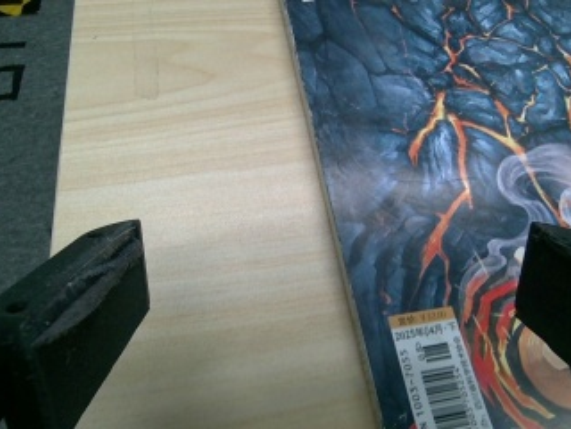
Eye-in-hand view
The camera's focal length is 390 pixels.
### Find the depth of pixel [498, 84]. Measure in cm. Roughly is fine.
about 17 cm

### does pixel [318, 279] sit further than 20 cm away from the lens
no

### how far is pixel [318, 279] from pixel [33, 92] in real life
Measure in cm. Roughly is fine.
about 98 cm

### Work out whether pixel [430, 288] or pixel [397, 149] is the more distant one.
pixel [397, 149]

